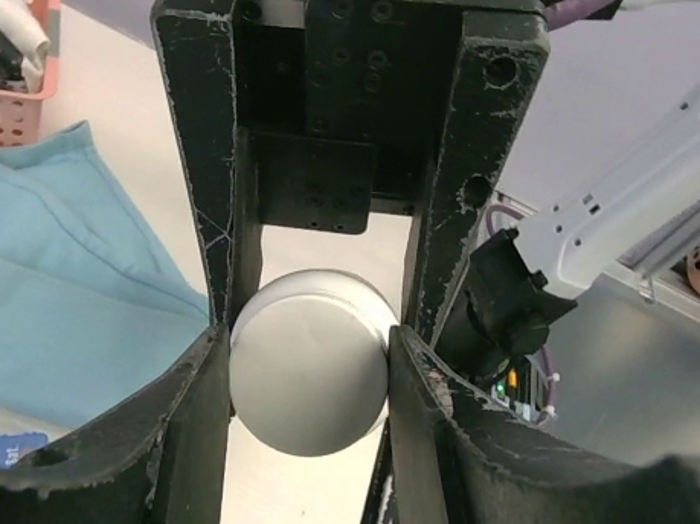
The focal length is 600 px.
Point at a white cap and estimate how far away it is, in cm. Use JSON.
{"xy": [307, 377], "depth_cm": 14.1}
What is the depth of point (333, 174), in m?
0.195
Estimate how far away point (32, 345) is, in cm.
41.0
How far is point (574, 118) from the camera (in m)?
0.718
